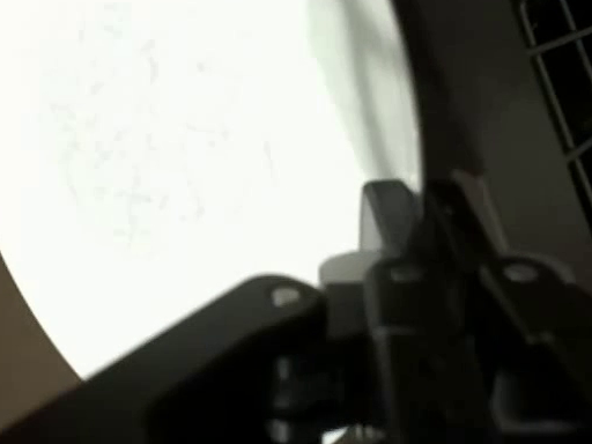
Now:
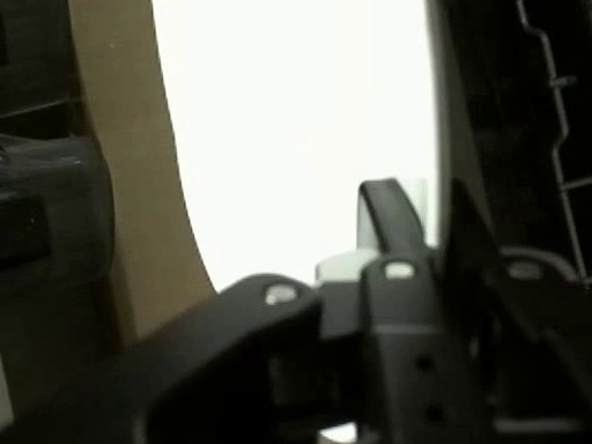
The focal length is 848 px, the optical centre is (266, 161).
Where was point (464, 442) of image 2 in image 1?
on the gripper
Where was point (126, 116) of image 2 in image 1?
out of view
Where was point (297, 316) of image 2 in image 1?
on the gripper
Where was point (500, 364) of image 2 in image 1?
on the gripper
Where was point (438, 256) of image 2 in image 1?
on the gripper
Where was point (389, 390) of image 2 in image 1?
on the gripper
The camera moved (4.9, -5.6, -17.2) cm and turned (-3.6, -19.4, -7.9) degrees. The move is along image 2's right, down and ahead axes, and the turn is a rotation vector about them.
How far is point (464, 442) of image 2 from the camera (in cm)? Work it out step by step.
Match in image 1: it moves with the camera, so can't triangulate
Depth by eye ≈ 8.5 cm
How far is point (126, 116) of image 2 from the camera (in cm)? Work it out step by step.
Match in image 1: out of view, so can't triangulate
Depth by eye ≈ 67.2 cm
